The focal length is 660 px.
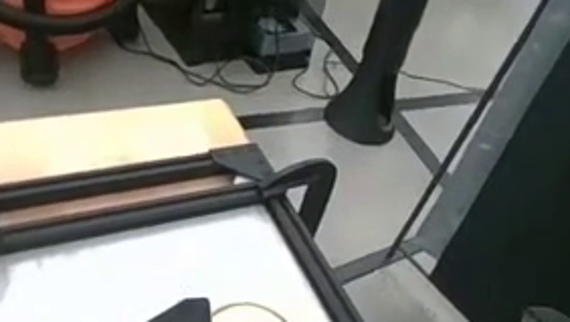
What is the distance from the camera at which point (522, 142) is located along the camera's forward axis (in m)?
1.446

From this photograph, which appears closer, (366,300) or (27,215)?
(27,215)

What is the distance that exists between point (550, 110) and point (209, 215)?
0.928 metres

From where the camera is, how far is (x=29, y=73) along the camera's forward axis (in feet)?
6.643

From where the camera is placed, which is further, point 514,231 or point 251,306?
point 514,231

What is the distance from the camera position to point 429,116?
8.255 ft

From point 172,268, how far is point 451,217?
1190mm

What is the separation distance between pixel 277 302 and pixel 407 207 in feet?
4.944

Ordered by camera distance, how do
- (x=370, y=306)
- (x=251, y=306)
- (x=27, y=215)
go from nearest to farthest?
(x=251, y=306) → (x=27, y=215) → (x=370, y=306)

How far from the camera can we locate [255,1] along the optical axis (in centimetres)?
238.8

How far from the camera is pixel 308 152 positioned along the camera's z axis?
2181 millimetres

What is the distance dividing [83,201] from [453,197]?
1.191 metres

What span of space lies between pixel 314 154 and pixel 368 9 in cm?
114.7

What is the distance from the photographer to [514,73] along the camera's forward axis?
142.3 centimetres

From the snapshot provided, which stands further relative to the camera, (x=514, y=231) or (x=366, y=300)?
(x=366, y=300)

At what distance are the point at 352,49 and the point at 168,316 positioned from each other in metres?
2.724

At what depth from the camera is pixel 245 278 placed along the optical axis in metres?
0.650

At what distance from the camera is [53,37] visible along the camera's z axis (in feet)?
6.814

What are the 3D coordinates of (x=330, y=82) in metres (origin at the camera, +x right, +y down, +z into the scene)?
(0.176, -0.297, 2.536)

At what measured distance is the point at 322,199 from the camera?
0.771m

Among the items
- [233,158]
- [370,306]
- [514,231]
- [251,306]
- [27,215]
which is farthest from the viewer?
[370,306]

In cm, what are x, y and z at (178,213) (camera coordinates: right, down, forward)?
(-11.1, 5.6, 68.9)

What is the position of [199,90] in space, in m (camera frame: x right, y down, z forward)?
(-0.284, -0.230, 2.212)
